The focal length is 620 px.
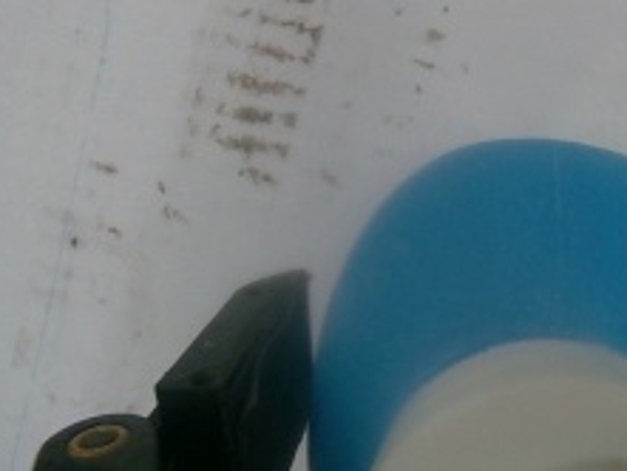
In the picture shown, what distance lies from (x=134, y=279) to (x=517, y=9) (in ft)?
0.575

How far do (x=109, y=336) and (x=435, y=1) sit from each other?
0.178 meters

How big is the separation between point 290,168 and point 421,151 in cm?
4.9

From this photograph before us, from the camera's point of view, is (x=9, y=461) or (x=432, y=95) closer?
(x=432, y=95)

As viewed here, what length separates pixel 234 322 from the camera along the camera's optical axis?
94 mm

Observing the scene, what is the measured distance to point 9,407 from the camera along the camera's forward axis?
27.3 centimetres

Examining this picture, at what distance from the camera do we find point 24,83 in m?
0.259

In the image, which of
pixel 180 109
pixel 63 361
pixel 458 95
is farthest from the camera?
pixel 63 361

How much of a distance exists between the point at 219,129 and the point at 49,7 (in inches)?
3.05

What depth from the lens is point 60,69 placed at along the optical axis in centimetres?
25.5

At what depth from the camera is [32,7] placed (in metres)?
0.255

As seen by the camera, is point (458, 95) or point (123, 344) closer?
point (458, 95)

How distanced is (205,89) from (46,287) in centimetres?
10.2

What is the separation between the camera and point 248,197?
24.1 centimetres

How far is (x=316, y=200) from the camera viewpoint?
0.235m

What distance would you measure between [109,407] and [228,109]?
12.8 cm

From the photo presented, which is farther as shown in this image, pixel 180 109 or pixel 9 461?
pixel 9 461

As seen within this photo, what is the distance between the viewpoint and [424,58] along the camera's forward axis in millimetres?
221

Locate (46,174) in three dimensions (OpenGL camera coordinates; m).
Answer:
(-0.100, 0.023, -0.260)

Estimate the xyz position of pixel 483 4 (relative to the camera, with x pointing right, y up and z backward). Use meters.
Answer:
(0.060, 0.081, -0.214)

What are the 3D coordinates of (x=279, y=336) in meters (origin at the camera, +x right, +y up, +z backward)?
(-0.005, -0.015, -0.091)

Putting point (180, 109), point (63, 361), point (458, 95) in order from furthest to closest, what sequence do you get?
point (63, 361) → point (180, 109) → point (458, 95)

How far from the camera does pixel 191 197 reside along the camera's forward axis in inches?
9.70
